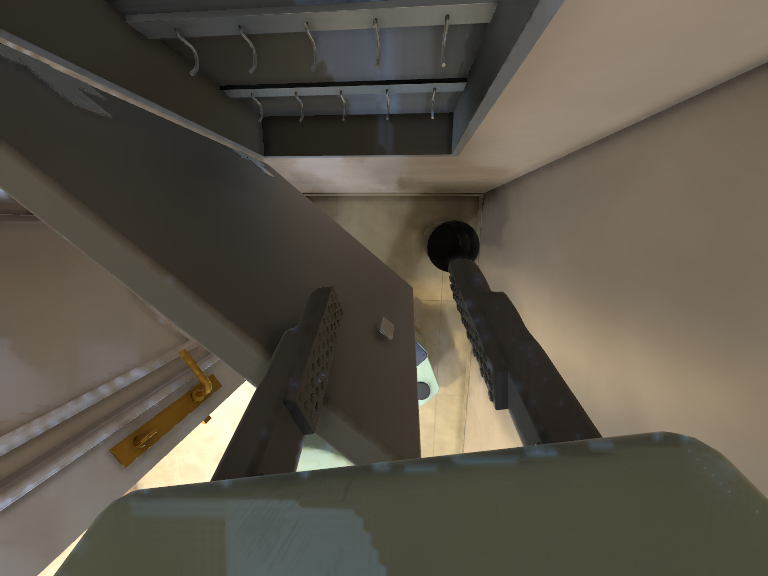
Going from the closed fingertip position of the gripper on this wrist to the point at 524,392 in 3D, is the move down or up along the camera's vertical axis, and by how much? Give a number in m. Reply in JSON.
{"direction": "down", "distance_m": 0.026}

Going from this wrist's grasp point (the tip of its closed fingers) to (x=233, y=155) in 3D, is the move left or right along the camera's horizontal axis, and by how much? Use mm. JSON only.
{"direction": "left", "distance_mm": 175}

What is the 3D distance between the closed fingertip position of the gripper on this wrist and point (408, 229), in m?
1.47

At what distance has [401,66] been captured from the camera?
281mm

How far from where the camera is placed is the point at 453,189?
131.3 centimetres

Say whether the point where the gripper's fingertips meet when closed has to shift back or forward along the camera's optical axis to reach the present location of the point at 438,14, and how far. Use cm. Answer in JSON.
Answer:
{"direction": "forward", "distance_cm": 7.1}

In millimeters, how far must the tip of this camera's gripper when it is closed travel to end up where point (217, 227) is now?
103

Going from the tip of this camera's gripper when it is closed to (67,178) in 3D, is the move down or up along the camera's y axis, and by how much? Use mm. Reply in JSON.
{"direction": "up", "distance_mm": 36}

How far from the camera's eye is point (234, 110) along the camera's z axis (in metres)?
0.35

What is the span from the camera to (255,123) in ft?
1.31

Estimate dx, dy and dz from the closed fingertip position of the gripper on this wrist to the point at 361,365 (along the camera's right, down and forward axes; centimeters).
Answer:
(-1.6, 4.4, 1.1)

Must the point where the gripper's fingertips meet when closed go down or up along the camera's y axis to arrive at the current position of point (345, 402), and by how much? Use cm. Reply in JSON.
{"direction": "down", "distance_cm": 5.0}

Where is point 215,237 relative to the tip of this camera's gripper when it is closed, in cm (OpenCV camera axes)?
(-9.1, -2.2, 1.2)

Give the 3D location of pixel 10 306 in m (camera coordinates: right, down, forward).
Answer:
(-0.672, 0.033, 0.512)

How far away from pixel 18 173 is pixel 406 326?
0.23m

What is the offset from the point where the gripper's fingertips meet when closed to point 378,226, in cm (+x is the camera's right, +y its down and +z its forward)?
(-3.5, -33.6, 144.0)

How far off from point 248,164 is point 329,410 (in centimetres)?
33.3

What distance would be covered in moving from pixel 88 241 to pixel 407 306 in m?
0.26

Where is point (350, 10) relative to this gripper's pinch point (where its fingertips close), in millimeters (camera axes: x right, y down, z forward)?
(-28, -193, 68)

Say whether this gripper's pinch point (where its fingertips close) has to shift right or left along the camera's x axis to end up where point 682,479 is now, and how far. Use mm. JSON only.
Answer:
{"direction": "right", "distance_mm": 28}
